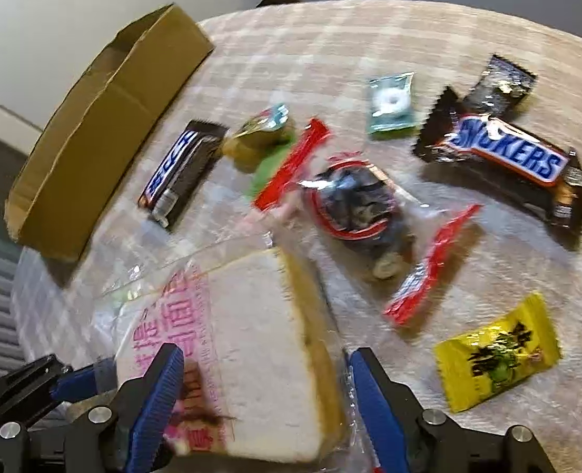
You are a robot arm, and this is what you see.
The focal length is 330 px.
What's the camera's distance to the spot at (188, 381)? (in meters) 0.110 meters
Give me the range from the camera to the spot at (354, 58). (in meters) 0.187 meters
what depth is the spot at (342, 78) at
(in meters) 0.184 meters
